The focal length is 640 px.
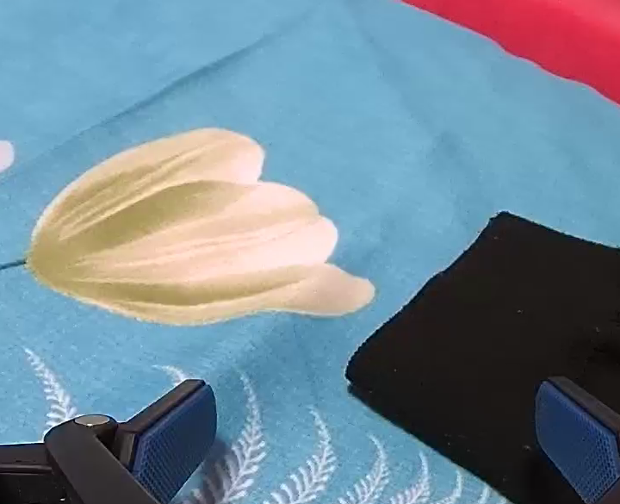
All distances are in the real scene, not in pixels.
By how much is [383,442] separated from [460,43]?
1.038 feet

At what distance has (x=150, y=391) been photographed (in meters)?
0.171

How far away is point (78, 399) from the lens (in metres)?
0.163

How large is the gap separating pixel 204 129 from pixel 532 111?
0.198 meters

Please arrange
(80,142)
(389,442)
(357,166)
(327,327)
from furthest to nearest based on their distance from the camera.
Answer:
(357,166) > (80,142) > (327,327) > (389,442)

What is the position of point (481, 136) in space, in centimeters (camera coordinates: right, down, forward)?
(9.1, -6.2, 33.2)

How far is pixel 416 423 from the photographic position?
0.593 feet

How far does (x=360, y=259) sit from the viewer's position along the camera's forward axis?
24.8 centimetres

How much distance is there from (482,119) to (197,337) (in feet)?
0.729

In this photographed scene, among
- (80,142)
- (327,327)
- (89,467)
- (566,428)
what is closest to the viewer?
(89,467)

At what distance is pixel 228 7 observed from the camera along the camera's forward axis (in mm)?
376

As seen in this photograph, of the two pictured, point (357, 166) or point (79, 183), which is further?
point (357, 166)

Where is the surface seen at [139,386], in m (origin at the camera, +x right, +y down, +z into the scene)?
(-0.048, 0.037, 0.172)

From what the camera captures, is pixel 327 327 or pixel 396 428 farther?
pixel 327 327

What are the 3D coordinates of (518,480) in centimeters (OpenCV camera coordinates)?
(5.8, 6.6, 16.9)

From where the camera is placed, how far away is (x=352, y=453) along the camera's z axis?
0.566ft

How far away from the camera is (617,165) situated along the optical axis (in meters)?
0.338

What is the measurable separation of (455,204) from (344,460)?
0.151m

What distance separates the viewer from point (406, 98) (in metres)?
0.339

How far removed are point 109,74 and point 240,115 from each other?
0.228 feet

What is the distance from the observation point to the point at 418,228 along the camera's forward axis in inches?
10.63

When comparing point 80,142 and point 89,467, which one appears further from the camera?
point 80,142

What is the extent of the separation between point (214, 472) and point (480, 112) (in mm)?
265
